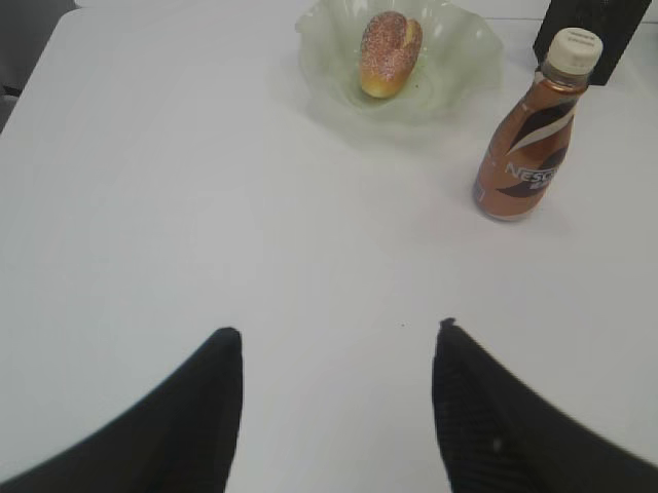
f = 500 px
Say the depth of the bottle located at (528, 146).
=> I'd estimate 38 cm.
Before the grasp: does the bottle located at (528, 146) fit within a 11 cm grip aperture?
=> yes
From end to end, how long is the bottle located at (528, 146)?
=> 16 cm.
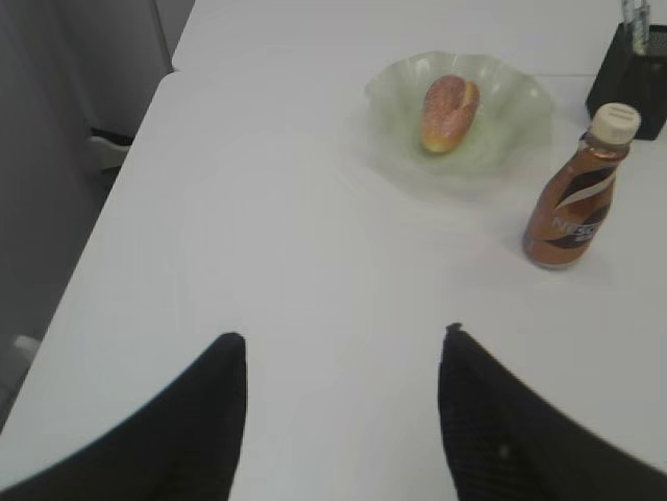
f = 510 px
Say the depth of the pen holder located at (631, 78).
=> I'd estimate 56 cm.
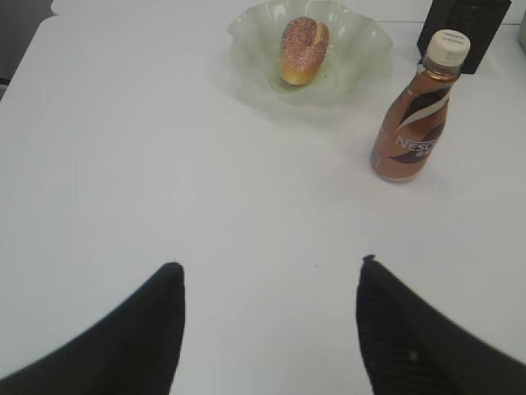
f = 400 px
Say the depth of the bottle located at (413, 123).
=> I'd estimate 39 cm.
